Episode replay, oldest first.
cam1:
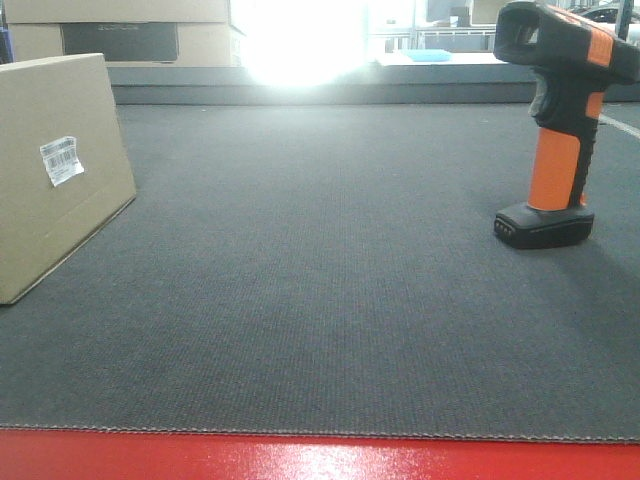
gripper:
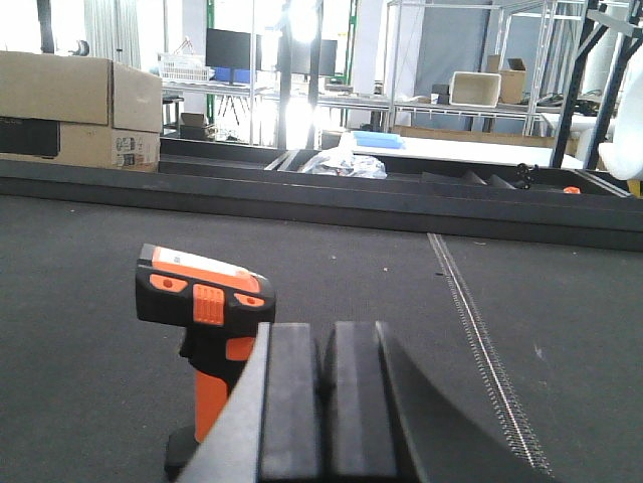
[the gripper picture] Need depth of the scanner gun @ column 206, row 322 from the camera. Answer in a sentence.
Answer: The distance from the camera to the scanner gun @ column 206, row 322 is 345 millimeters.
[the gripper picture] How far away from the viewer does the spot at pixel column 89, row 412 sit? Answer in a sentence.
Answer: The depth of the spot at pixel column 89, row 412 is 467 millimeters.
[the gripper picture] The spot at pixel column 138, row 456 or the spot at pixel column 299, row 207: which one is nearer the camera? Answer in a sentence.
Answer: In the depth comparison of the spot at pixel column 138, row 456 and the spot at pixel column 299, row 207, the closer one is the spot at pixel column 138, row 456.
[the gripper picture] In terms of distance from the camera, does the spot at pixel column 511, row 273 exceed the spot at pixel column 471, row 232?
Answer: no
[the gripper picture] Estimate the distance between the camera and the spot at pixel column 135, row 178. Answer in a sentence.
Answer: The spot at pixel column 135, row 178 appears at a camera distance of 1038 millimeters.
